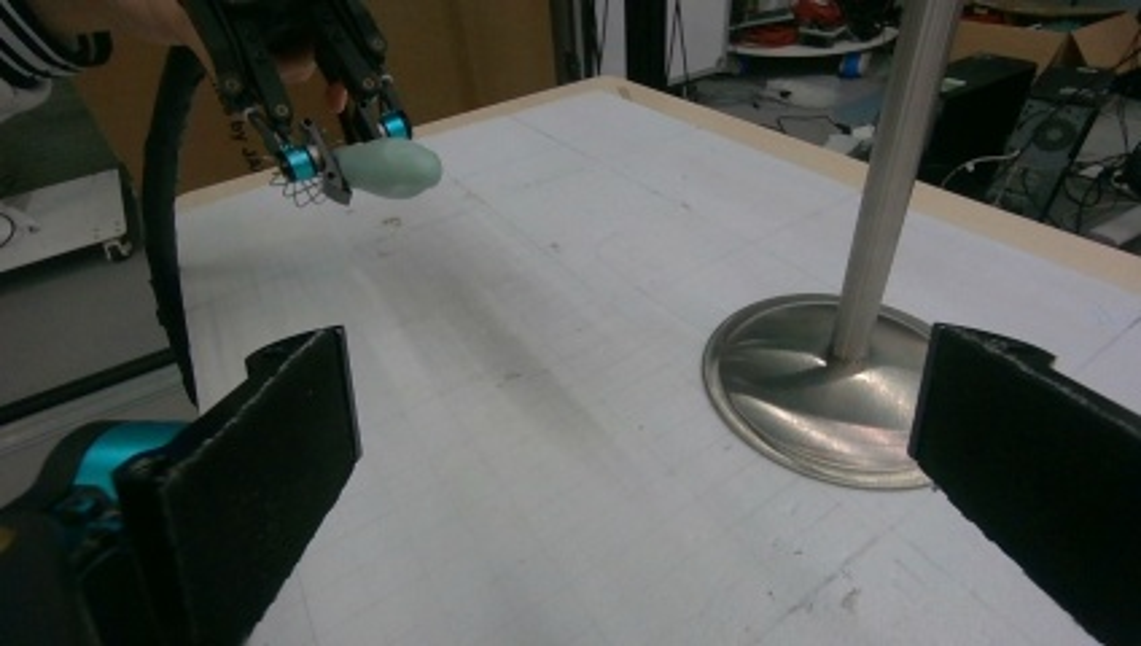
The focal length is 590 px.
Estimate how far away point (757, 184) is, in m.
0.51
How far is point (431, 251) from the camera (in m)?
0.46
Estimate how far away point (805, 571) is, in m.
0.24
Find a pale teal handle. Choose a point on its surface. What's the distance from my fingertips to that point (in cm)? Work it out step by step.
Where the fingertips would meet: pixel (616, 356), depth ≈ 11.2 cm
Pale teal handle: pixel (391, 168), depth ≈ 24.3 cm
Ahead = object depth − fingertip depth = 24.3 − 11.2 = 13.1 cm
Right of the fingertips ≈ -8.3 cm
Down from the fingertips ≈ -7.0 cm
Distance = √(ahead² + right² + down²) = √(13.1² + (-8.3)² + (-7.0)²) = 17.0 cm
